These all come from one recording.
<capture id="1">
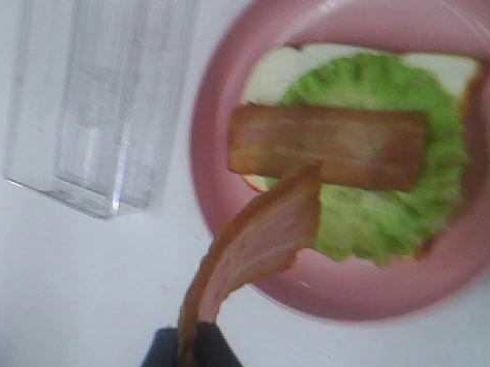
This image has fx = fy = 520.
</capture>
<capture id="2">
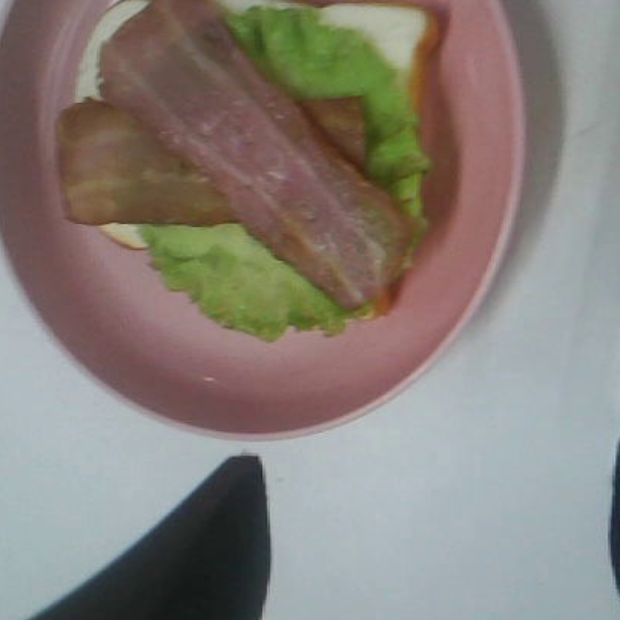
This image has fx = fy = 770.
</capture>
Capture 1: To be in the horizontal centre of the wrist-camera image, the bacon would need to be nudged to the left.
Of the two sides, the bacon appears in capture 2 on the left.
